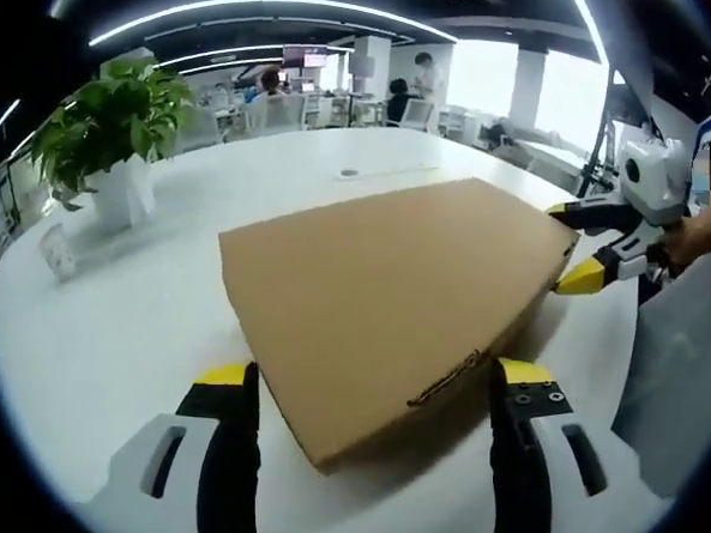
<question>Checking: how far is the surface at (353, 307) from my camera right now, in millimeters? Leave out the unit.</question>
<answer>115</answer>
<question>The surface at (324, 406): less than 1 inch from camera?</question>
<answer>no</answer>
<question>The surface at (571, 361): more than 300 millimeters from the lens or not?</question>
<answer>no</answer>
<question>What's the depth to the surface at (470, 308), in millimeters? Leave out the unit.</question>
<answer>119</answer>
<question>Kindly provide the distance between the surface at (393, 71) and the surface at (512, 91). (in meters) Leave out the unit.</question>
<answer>3.282</answer>
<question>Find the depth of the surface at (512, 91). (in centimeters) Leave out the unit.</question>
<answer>338.2</answer>
